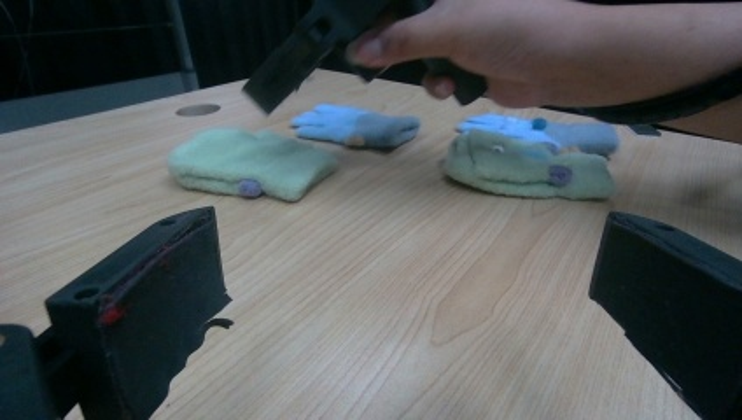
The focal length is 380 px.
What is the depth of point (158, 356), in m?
0.067
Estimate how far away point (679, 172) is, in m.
0.302
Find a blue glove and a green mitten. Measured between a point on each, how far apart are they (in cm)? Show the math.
Blue glove: at (349, 126), depth ≈ 36.3 cm
Green mitten: at (233, 161), depth ≈ 27.5 cm
Difference in the image plane ≈ 9.0 cm
Depth difference = 36.3 − 27.5 = 8.8 cm
Total distance = √(difference in the image plane² + depth difference²) = √(9.0² + 8.8²) = 12.6 cm
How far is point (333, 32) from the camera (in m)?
0.209
